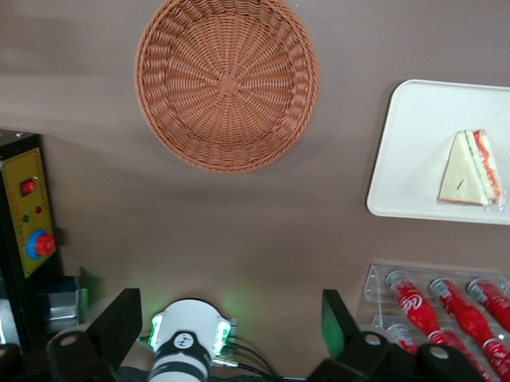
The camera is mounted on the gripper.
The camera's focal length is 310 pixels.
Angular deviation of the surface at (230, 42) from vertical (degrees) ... 88
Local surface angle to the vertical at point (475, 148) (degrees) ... 38
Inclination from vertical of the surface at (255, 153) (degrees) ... 37
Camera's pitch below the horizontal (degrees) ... 67
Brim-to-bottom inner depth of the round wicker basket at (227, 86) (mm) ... 47
